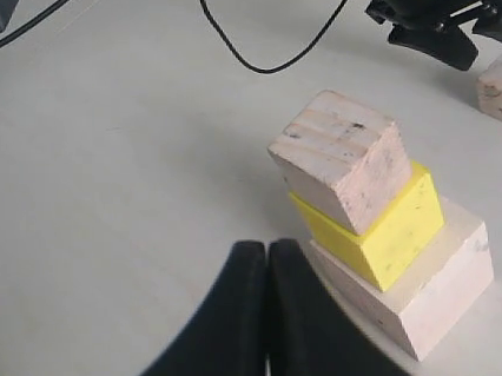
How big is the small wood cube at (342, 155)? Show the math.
Physical size ≈ 6.8 cm
Opposite edges: (297, 117), (392, 197)
Apparent size = √((392 − 297)² + (197 − 117)²) = 124 px
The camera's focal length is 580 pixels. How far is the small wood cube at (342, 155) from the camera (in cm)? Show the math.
Depth = focal length × physical size / apparent size = 580 × 6.8 / 124 = 31.8 cm
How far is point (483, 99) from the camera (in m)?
0.50
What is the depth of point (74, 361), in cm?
50.0
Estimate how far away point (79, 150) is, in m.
0.68
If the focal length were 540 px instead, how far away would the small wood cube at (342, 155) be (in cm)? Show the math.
Depth = focal length × physical size / apparent size = 540 × 6.8 / 124 = 29.6 cm
